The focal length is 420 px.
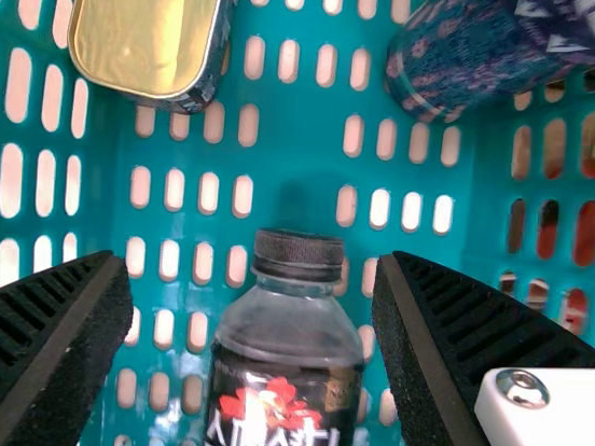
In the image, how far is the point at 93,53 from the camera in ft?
0.527

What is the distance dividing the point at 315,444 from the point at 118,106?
0.179 metres

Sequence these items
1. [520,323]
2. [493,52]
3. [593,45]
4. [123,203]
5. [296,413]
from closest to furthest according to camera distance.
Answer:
[520,323], [593,45], [493,52], [296,413], [123,203]

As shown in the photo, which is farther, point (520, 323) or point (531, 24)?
point (531, 24)

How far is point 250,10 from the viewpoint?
21.3cm

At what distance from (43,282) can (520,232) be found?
7.51 inches

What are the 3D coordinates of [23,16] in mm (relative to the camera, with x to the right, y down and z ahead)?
(-95, -71, 141)

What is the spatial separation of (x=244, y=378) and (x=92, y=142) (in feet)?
0.418

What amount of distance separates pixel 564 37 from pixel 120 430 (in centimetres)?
25.8

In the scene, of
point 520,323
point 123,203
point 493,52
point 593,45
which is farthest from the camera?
point 123,203

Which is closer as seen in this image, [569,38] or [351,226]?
[569,38]

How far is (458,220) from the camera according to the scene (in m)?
0.231

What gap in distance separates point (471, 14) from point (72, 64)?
0.502 feet

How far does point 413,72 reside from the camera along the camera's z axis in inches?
7.40

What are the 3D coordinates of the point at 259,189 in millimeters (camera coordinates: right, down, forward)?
(-20, -18, 220)

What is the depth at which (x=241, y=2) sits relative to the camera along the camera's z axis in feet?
0.696

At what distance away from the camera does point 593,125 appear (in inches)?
6.32

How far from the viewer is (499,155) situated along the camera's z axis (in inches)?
8.25

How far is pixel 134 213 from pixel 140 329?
0.202 ft

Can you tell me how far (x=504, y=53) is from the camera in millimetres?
134

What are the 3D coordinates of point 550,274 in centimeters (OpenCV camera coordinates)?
(10.3, 2.1, 17.5)

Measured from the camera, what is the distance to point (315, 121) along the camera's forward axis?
0.221 metres

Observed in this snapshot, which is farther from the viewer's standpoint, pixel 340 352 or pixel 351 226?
pixel 351 226
